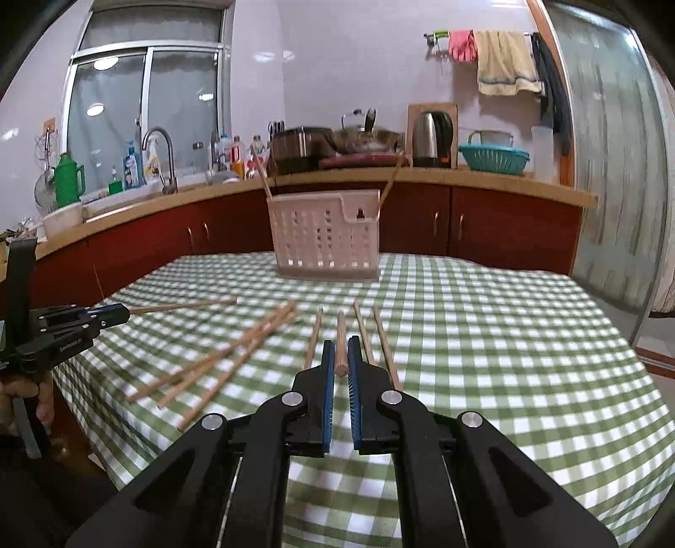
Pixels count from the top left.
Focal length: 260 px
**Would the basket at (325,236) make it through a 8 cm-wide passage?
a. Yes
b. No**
b.

